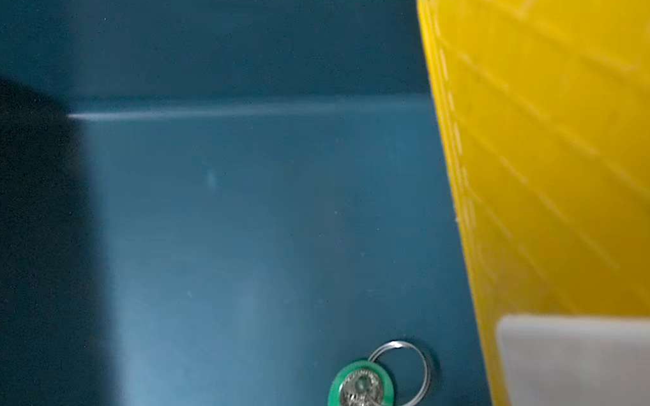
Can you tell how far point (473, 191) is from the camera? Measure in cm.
7.9 cm from the camera.

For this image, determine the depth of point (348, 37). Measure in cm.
12.2 cm.

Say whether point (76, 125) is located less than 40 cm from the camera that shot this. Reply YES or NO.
YES

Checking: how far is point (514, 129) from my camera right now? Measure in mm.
65 mm from the camera.

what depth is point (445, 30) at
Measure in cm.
I'd estimate 8.5 cm.

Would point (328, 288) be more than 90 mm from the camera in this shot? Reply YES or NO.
YES

